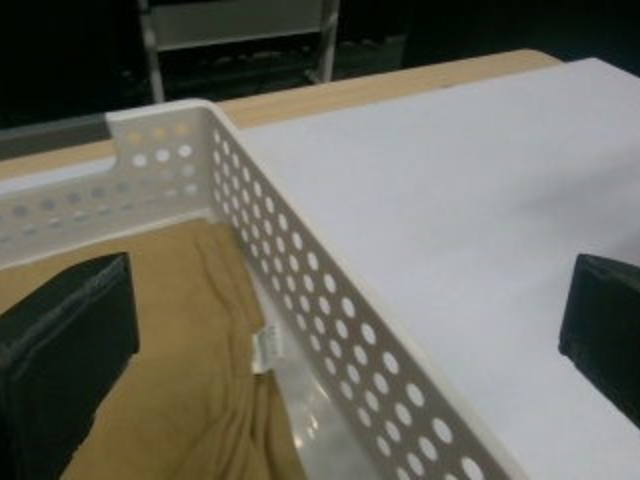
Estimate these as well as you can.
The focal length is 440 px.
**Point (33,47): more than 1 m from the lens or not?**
yes

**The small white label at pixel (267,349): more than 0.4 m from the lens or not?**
no

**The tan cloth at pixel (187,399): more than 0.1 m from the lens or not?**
yes

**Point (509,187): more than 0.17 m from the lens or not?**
yes

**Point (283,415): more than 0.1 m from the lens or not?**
yes

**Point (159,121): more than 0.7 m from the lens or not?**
no

